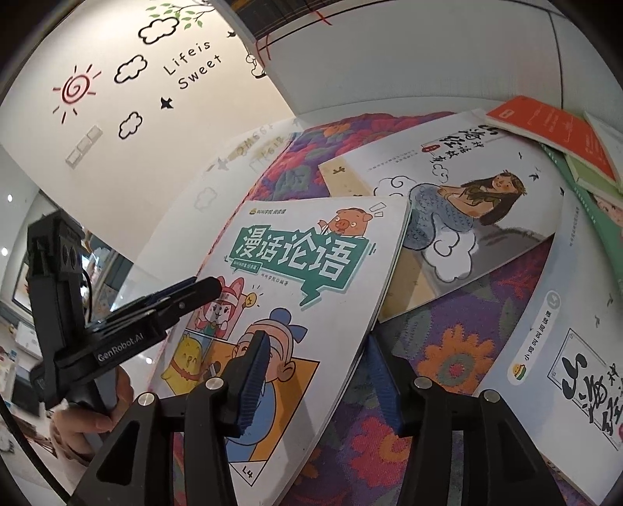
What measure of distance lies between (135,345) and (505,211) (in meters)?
0.24

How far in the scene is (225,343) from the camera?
0.526 feet

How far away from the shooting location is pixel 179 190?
1171mm

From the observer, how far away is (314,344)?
128 millimetres

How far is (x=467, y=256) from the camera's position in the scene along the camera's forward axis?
0.397 feet

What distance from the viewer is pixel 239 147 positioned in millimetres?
470

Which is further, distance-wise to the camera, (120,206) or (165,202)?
(165,202)

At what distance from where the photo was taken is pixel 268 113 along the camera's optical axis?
4.783 ft

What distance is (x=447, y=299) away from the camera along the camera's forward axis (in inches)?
4.72

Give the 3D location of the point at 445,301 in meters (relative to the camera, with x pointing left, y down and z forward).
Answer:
(-0.073, 0.015, 0.120)

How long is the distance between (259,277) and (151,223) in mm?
1308

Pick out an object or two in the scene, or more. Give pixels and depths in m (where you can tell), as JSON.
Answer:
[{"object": "red book", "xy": [545, 125]}, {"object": "mermaid book", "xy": [467, 202], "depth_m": 0.134}, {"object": "white calligraphy book", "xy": [565, 350]}]

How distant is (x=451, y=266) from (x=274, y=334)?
0.11 meters

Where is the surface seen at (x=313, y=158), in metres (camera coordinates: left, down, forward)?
(0.001, -0.131, 0.247)

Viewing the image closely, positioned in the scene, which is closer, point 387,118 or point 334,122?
point 387,118

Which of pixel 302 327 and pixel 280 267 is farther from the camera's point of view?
pixel 280 267

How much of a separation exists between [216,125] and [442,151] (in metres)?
1.52

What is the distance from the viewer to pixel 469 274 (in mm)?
116
